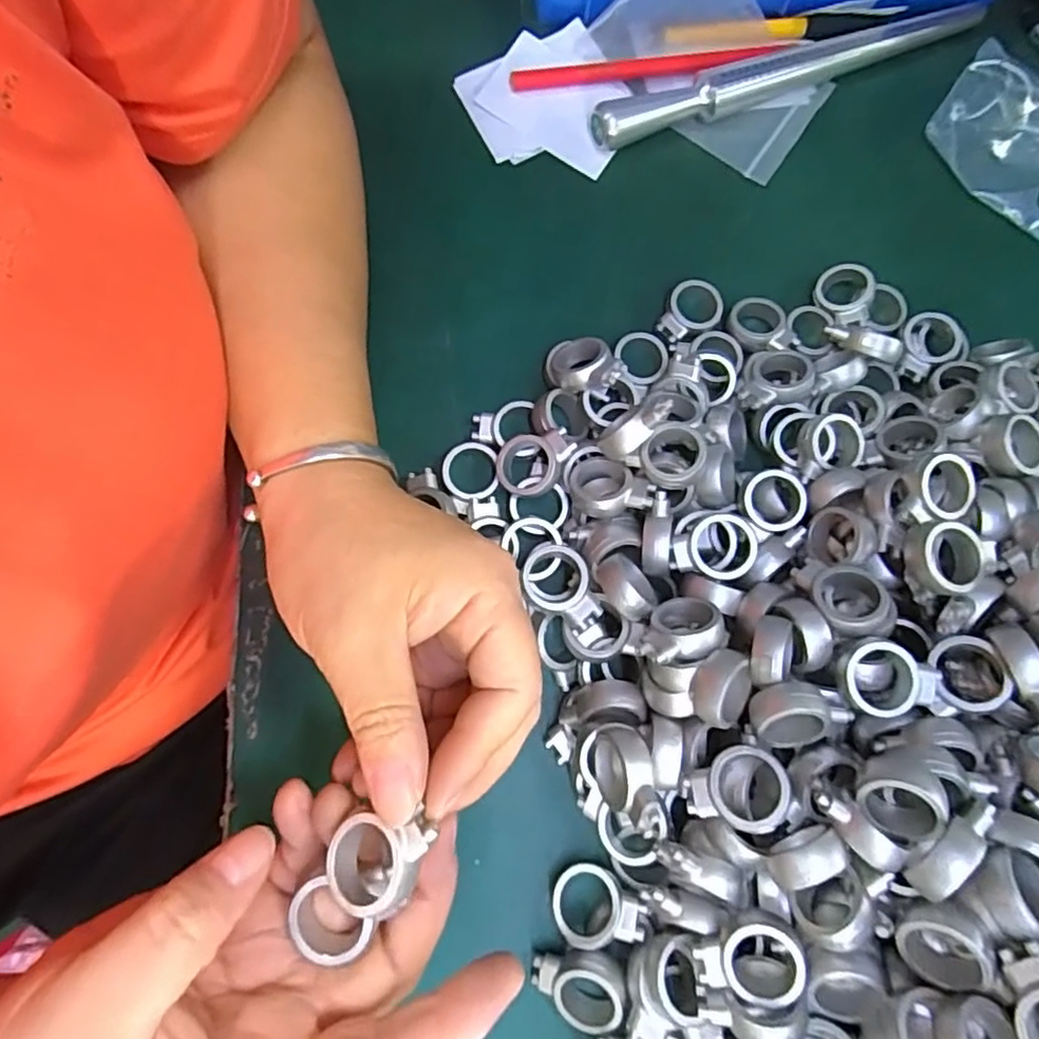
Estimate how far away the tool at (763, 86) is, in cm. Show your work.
Opposite edges: (591, 131), (985, 7)
True size across the view ≈ 21.8 cm
Size in the image = √((985 - 591)² + (131 - 7)²) = 413 px
Focal length ≈ 640 px
Depth = focal length × true size / size in the image = 640 × 21.8 / 413 = 33.8 cm
